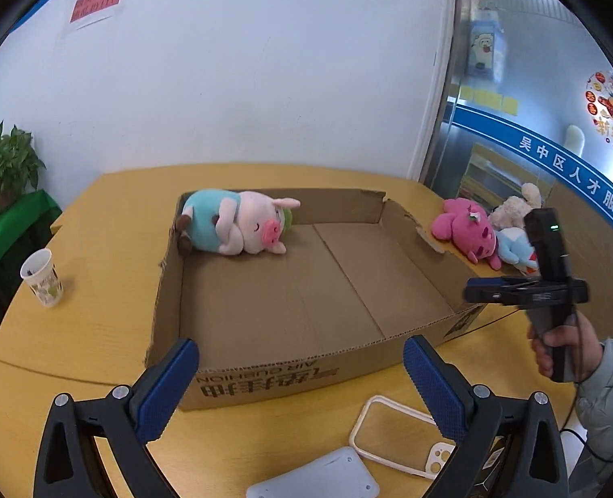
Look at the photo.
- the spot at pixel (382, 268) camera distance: 430 mm
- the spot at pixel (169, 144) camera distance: 721 mm
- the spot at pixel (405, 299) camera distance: 372 mm
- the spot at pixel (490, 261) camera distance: 529 mm
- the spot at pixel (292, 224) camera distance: 502 mm
